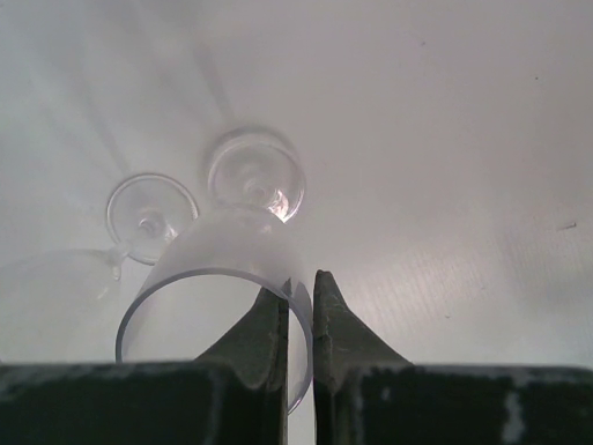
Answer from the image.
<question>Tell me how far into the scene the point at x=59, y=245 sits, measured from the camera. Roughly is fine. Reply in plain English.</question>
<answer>Looking through the camera, the point at x=59, y=245 is about 0.34 m away.</answer>
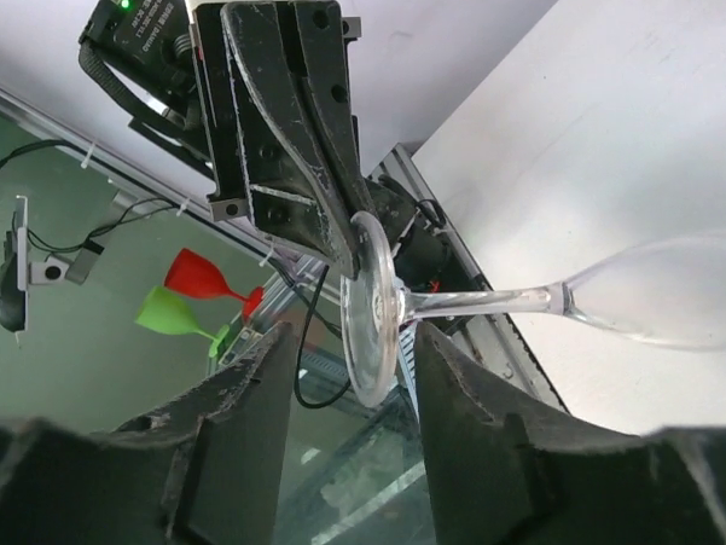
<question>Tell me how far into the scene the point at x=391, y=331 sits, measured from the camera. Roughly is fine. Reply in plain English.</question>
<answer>Looking through the camera, the point at x=391, y=331 is about 0.15 m away.</answer>
